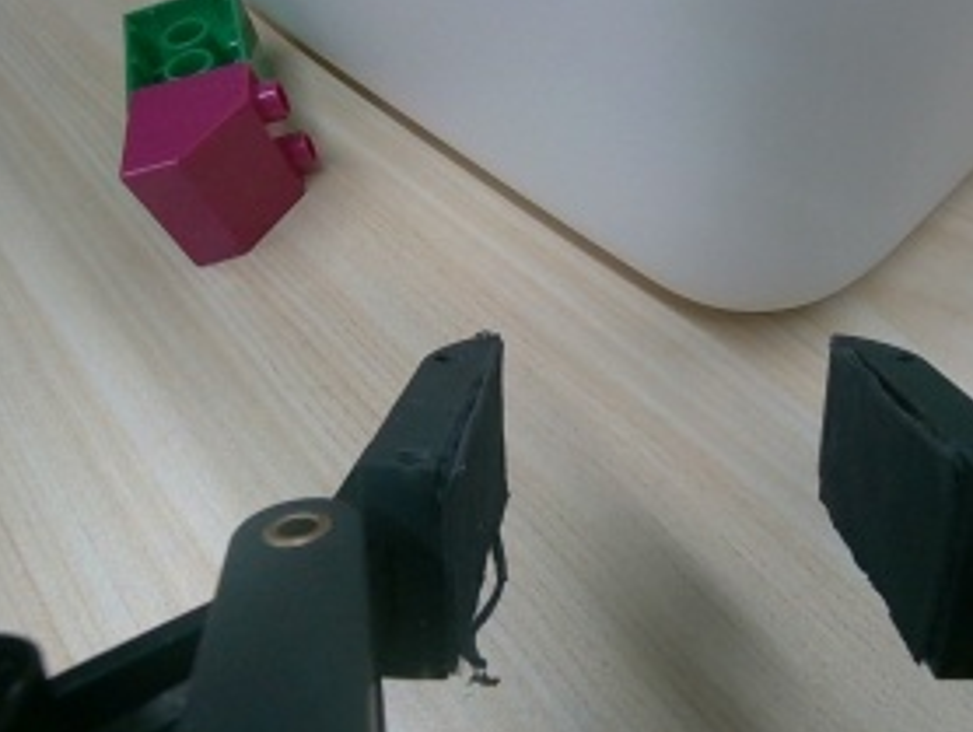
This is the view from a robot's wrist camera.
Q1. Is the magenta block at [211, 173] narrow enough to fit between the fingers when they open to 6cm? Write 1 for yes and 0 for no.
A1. 1

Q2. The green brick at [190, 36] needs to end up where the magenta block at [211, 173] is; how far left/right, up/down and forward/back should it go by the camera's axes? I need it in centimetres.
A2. 2.6cm to the right / 4.7cm down / 3.8cm back.

